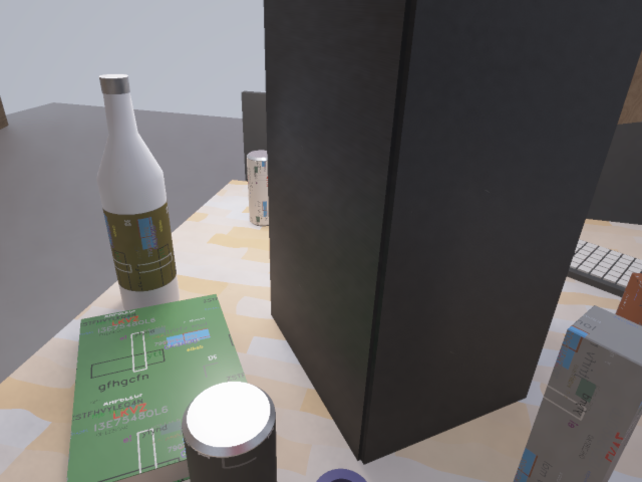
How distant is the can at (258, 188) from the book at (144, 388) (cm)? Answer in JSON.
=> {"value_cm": 44.0}
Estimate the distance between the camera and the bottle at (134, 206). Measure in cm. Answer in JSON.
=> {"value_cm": 54.3}
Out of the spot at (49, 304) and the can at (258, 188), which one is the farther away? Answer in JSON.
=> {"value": "spot at (49, 304)"}
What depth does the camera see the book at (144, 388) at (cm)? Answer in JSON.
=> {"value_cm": 46.8}
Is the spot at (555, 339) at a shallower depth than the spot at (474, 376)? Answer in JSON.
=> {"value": false}
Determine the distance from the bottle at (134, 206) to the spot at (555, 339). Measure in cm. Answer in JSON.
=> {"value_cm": 55.6}
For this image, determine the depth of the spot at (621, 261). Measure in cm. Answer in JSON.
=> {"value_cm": 75.6}
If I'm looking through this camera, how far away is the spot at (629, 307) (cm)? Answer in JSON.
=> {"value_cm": 60.5}
